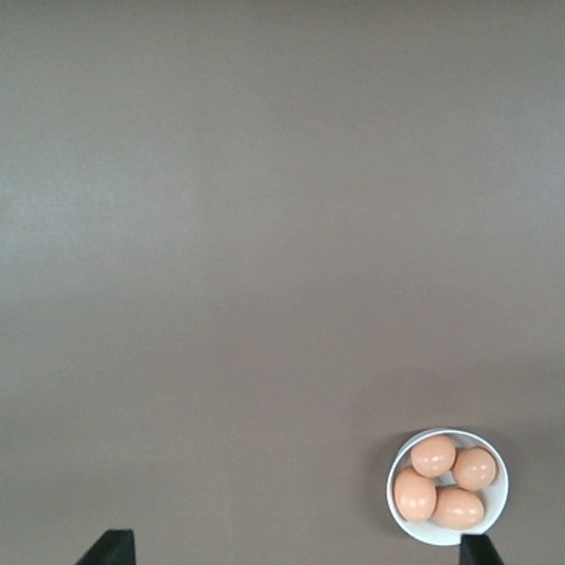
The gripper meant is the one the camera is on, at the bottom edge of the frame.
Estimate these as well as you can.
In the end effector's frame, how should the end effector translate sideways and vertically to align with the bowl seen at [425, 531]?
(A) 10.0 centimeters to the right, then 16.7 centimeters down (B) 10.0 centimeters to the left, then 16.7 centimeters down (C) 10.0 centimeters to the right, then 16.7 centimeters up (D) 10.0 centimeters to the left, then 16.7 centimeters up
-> A
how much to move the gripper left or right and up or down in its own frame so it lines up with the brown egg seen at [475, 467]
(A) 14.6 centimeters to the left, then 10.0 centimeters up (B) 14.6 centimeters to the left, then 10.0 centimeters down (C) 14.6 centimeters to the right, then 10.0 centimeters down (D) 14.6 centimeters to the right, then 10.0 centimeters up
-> C
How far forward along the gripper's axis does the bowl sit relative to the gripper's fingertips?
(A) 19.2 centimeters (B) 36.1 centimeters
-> B
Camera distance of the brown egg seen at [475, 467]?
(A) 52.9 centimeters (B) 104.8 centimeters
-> A
